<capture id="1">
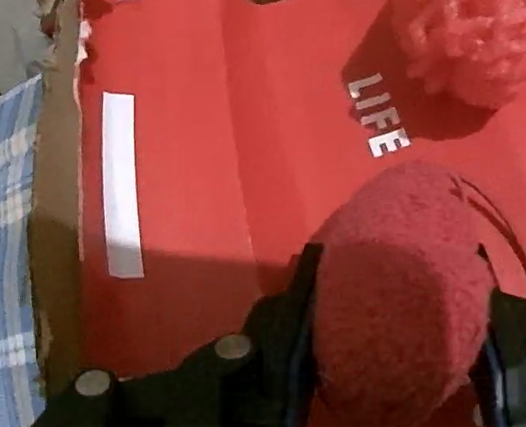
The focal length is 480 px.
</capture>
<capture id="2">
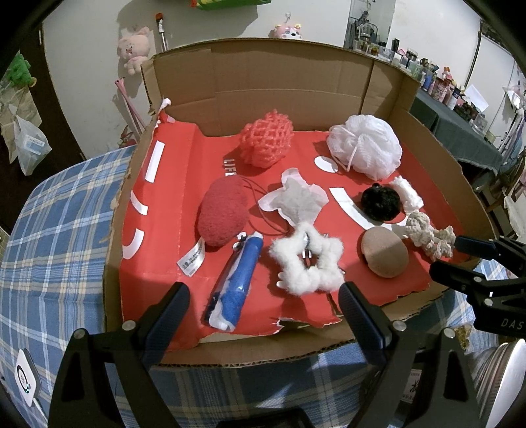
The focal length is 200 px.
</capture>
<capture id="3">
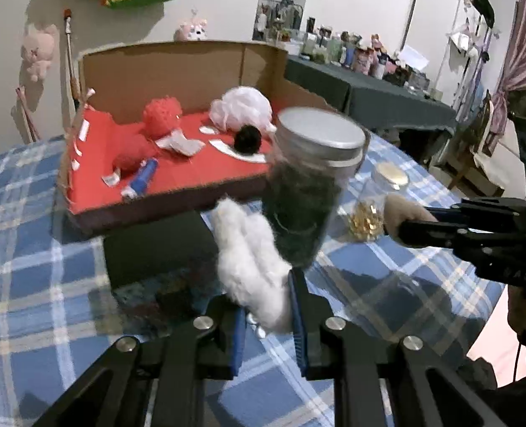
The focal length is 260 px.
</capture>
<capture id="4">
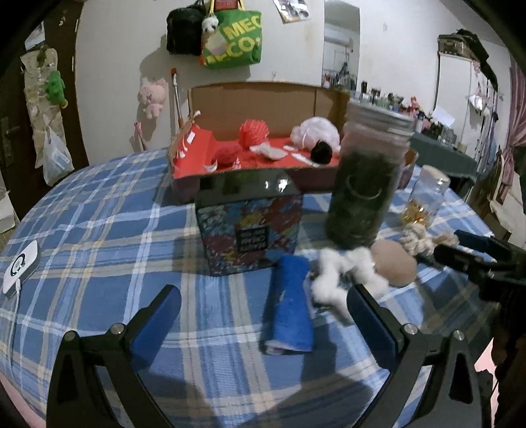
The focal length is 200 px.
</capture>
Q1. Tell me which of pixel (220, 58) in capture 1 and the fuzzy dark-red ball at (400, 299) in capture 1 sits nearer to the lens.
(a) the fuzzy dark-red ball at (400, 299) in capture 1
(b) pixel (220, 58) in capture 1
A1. a

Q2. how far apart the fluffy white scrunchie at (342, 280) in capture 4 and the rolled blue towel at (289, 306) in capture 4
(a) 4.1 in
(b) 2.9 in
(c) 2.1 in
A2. c

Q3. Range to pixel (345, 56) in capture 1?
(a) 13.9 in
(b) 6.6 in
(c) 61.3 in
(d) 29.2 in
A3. b

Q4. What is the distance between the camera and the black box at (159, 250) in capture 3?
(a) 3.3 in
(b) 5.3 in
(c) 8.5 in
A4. b

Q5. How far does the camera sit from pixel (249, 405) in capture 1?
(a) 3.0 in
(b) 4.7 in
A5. a

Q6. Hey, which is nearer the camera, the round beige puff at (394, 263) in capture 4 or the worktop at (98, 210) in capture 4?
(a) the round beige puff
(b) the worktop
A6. a

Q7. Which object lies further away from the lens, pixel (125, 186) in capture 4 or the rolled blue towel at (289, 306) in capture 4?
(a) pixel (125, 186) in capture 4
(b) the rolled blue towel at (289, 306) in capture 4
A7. a

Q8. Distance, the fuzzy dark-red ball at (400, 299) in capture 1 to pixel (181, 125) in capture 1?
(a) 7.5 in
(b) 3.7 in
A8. b

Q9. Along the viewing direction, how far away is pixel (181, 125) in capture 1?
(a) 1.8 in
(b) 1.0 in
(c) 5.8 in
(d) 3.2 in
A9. c

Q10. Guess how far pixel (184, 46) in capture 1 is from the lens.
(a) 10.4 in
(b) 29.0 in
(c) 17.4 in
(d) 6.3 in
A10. d

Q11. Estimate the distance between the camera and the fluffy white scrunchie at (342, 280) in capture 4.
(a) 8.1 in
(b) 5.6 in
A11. b

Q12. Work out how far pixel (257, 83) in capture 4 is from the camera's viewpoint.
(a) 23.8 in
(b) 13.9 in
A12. b

